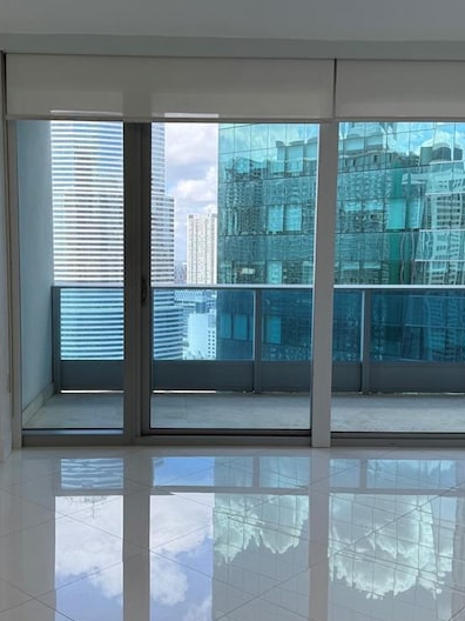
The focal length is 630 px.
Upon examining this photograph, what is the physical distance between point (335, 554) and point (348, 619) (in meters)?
0.47

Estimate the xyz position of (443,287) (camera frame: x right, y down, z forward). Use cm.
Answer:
(167, -18, 520)

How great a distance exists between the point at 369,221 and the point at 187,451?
2062mm

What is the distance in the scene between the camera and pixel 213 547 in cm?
257

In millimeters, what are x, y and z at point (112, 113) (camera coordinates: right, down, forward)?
(-722, -1175, 3732)

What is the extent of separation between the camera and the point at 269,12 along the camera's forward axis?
3.31 m

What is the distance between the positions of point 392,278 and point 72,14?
9.72 ft

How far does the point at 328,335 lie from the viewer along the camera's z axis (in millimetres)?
4131

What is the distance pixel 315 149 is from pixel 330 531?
240 centimetres

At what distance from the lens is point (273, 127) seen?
4062mm

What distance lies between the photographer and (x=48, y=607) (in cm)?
207

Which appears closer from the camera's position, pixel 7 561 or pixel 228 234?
pixel 7 561

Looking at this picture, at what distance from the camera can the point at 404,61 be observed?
3904 millimetres

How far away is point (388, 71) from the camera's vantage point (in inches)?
154

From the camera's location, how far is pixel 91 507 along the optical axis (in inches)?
117

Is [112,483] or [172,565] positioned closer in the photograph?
[172,565]

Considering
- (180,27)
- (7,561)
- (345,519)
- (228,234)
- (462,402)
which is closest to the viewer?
(7,561)

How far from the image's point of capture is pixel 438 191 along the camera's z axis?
4747mm

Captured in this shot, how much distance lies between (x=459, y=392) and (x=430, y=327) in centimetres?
61

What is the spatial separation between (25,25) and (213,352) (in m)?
2.37

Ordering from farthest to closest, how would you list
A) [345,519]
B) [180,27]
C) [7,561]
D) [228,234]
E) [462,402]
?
[462,402] > [228,234] > [180,27] > [345,519] > [7,561]

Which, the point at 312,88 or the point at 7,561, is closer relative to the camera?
the point at 7,561

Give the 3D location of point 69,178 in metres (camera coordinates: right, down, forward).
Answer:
(-1.06, -0.86, 4.03)
